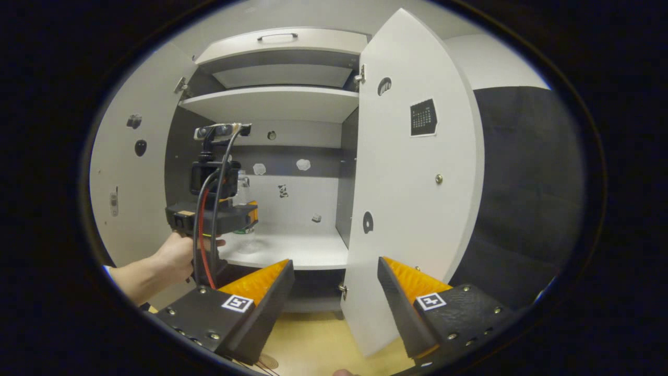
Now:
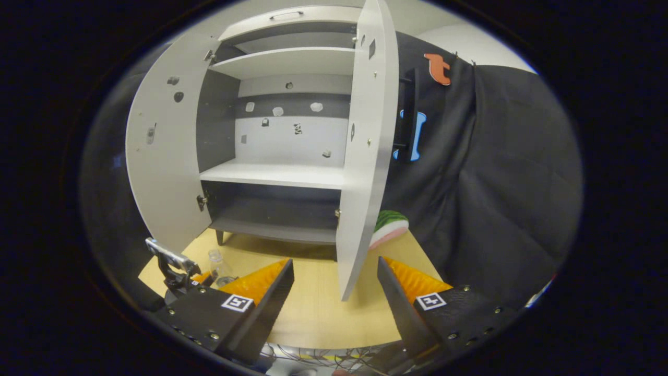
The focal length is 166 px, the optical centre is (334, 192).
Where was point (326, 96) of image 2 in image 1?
[313, 151]
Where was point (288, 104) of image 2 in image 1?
[270, 160]
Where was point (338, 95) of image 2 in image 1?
[327, 150]
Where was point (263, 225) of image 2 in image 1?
hidden
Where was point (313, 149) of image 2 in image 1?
[301, 213]
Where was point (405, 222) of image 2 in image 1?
hidden
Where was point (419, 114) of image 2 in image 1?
hidden
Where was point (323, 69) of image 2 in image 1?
[312, 117]
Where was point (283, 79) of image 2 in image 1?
[265, 126]
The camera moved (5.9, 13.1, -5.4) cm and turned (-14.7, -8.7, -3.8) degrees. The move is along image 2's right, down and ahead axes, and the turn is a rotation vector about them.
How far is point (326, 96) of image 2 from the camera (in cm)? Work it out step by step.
Match in image 1: (313, 151)
Lens distortion: too large to triangulate
Estimated depth ≈ 56.4 cm
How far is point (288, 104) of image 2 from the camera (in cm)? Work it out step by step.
Match in image 1: (270, 160)
Lens distortion: too large to triangulate
Estimated depth ≈ 57.4 cm
